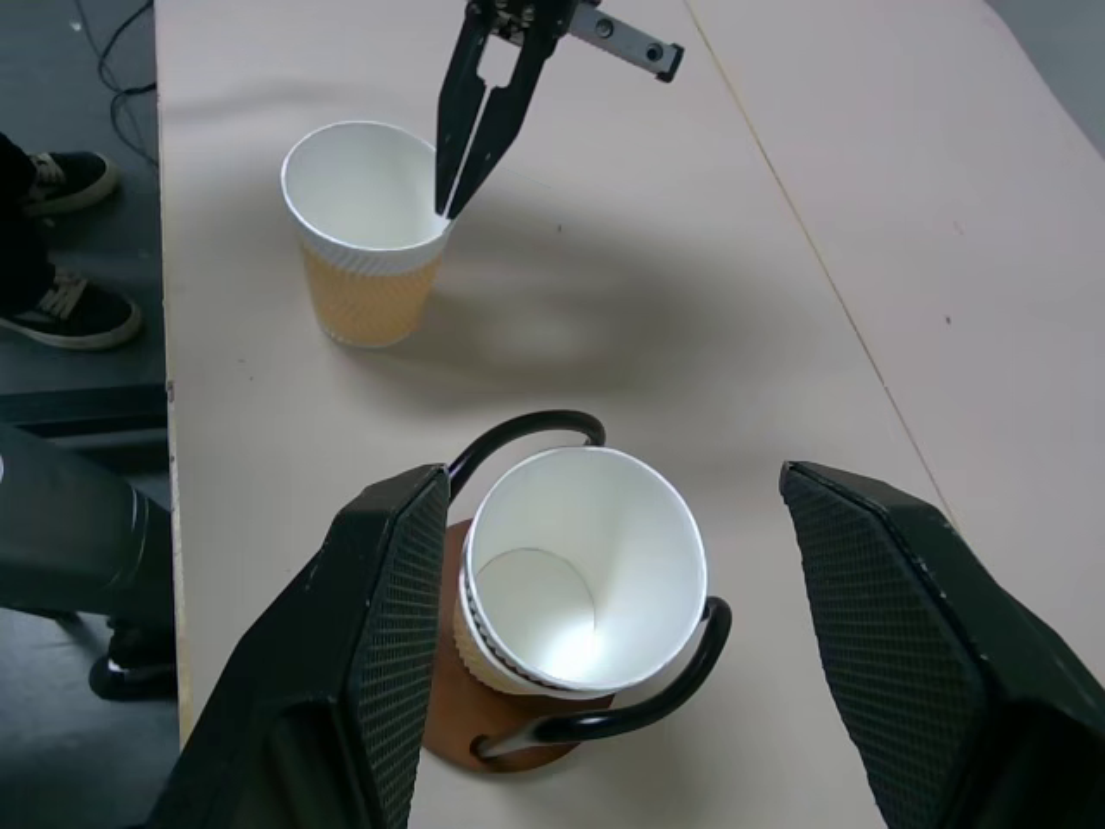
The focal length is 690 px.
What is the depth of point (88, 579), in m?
0.445
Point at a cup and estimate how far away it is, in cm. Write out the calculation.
Location: (358, 177)
Opposite edges: (347, 120), (395, 342)
Apparent size = sqrt((395 - 347)^2 + (342 - 120)^2) = 227 px
True size ≈ 10.3 cm
Depth = focal length * true size / apparent size = 690 * 10.3 / 227 = 31.3 cm
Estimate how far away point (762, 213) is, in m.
0.475
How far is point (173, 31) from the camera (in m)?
0.411
